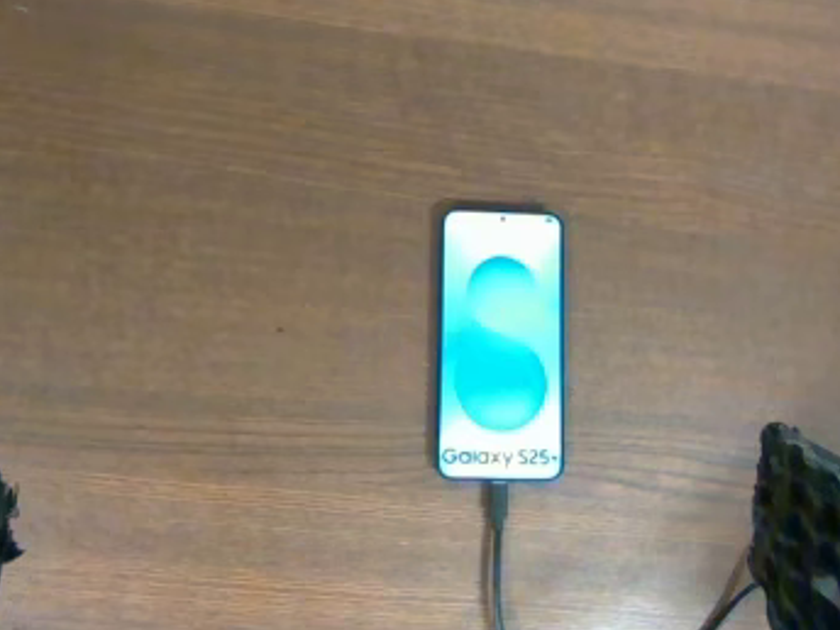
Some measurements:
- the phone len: 15.8 centimetres
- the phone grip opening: 7.4 centimetres
